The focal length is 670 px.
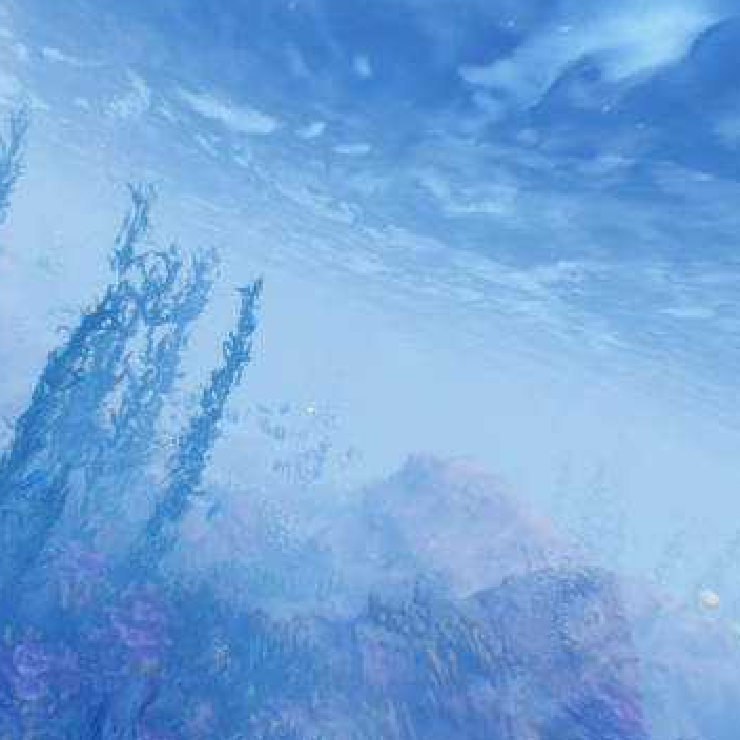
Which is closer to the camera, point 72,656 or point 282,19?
point 72,656

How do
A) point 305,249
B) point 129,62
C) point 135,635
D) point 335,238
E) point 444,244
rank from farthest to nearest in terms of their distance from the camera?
point 305,249 > point 335,238 > point 444,244 > point 129,62 > point 135,635

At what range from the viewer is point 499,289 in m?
29.5

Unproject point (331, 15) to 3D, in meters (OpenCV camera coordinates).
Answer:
(-0.82, -7.02, 12.71)

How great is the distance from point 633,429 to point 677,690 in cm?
4435

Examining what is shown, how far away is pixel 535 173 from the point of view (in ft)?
55.1

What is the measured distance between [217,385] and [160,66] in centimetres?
1066

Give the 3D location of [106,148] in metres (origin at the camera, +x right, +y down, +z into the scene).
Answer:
(-12.75, -10.73, 30.11)

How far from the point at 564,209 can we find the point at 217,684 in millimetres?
14064

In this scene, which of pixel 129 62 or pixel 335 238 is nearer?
pixel 129 62

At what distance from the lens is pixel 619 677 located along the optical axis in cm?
1318

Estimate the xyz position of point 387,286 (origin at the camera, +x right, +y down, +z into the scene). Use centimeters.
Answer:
(75, -490, 3837)

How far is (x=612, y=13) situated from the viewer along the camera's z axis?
405 inches

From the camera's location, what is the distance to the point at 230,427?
56.9m

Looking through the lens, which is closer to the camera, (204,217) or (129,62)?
(129,62)

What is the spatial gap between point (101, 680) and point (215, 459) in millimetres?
25784

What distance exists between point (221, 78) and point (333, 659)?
14.5 metres

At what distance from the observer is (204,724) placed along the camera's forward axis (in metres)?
11.1

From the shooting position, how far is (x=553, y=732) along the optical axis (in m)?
10.4

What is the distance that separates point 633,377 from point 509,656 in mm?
28693

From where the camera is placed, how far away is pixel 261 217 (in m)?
32.6

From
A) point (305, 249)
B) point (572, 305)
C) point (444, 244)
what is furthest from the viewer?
point (305, 249)

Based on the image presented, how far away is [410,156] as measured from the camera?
18.4 metres
